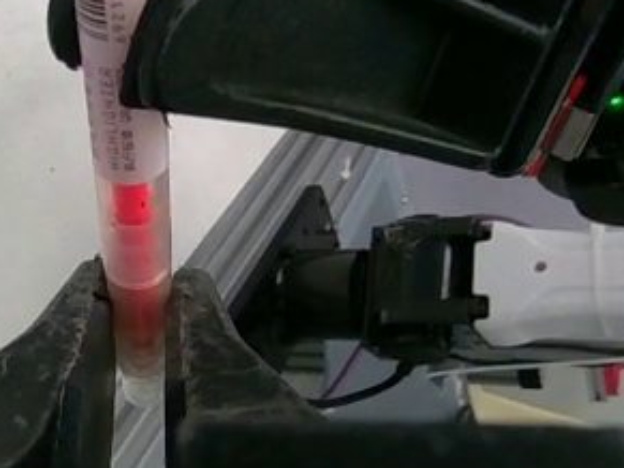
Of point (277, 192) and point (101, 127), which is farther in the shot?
point (277, 192)

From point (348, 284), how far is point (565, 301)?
13.3 cm

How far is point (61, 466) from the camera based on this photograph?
0.270 ft

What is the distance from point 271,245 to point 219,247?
63 mm

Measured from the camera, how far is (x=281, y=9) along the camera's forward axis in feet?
0.340

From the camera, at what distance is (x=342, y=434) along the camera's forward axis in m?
0.035

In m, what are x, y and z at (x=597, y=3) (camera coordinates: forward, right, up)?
(0.143, 0.046, 0.038)

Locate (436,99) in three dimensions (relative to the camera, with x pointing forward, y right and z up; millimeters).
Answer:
(146, 20, 23)

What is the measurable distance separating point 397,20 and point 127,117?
0.155 ft

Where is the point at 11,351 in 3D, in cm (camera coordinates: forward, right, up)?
(9.8, -3.6, -1.4)

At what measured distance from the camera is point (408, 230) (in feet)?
1.758

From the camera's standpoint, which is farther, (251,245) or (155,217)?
(251,245)

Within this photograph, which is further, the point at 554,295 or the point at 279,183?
the point at 279,183

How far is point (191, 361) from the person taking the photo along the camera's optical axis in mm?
98

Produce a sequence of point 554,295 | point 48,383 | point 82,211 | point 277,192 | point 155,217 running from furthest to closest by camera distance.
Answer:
point 277,192 > point 554,295 > point 82,211 > point 155,217 > point 48,383

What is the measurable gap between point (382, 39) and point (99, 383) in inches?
2.53

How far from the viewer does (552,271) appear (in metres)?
0.498

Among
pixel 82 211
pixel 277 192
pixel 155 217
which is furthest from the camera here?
pixel 277 192

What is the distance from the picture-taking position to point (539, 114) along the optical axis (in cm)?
14.8

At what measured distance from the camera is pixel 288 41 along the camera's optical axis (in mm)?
108

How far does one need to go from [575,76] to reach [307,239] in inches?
19.08

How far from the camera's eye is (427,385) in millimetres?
828
